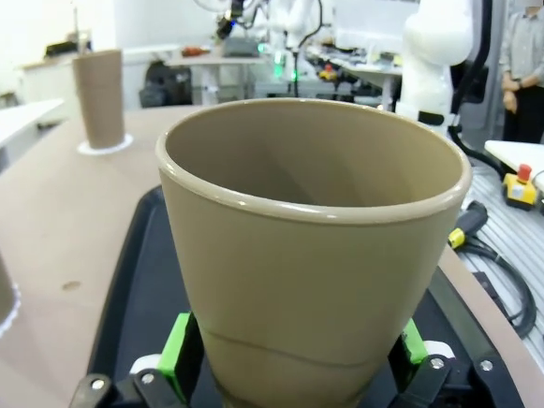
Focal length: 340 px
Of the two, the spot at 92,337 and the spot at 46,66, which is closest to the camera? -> spot at 92,337
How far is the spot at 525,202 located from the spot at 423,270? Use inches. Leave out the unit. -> 33.1
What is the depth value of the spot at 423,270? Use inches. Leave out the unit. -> 2.7
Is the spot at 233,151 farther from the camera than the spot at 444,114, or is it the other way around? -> spot at 444,114
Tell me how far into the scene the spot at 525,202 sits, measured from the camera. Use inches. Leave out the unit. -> 26.4
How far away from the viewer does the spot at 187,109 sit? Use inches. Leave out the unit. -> 28.5
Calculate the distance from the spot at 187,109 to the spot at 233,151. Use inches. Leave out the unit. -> 26.1
